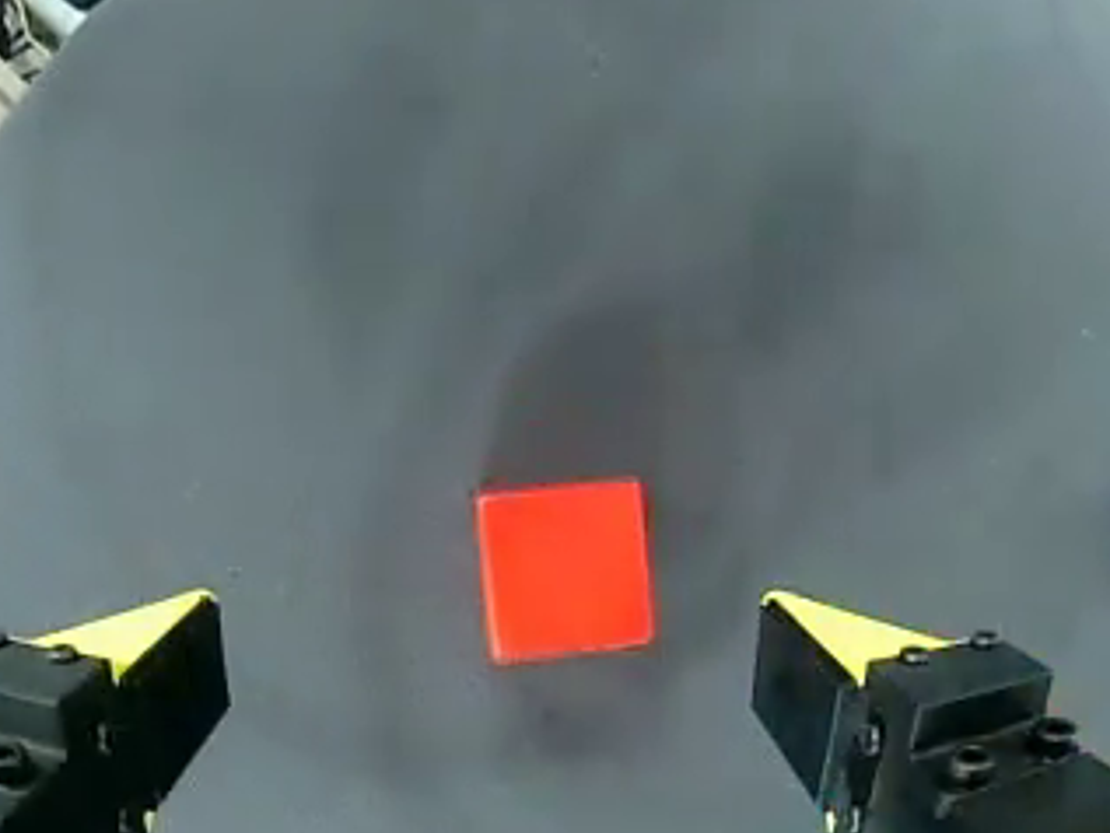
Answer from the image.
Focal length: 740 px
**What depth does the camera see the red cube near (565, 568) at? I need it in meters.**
0.126 meters

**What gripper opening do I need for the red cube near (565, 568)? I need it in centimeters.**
3.0 centimeters

